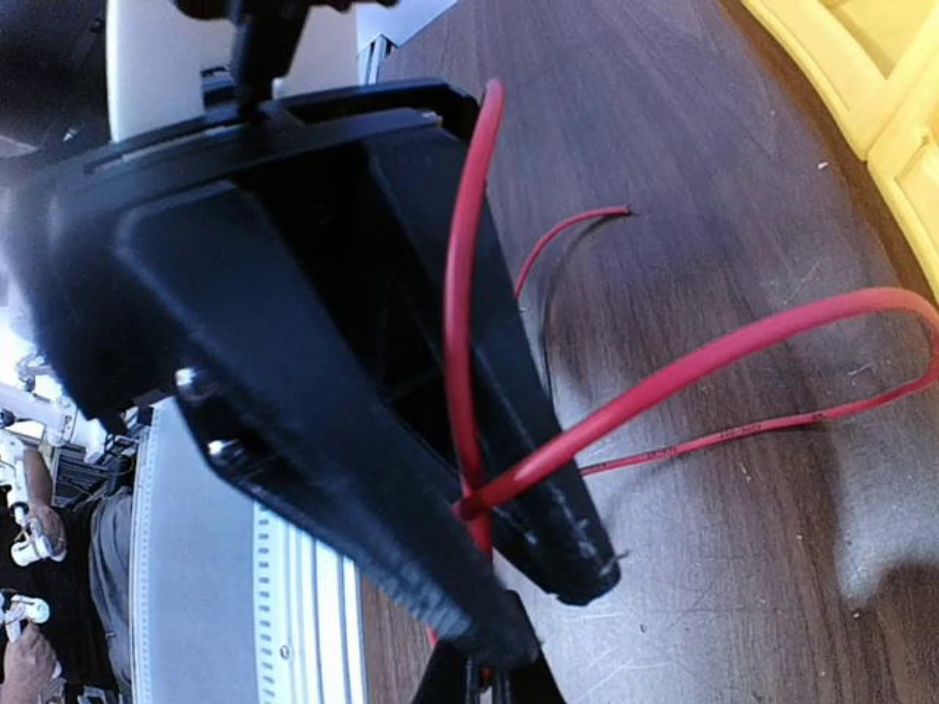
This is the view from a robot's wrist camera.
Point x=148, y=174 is 7.1 in above the table.
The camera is 7.3 in above the table.
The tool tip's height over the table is 4.0 in.
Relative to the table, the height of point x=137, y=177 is 7.2 in.
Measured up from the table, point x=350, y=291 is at 5.5 in.
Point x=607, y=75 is 0.0 in above the table.
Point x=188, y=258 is 6.8 in above the table.
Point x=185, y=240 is 6.8 in above the table.
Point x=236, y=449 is 5.9 in above the table.
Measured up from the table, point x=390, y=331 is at 5.2 in.
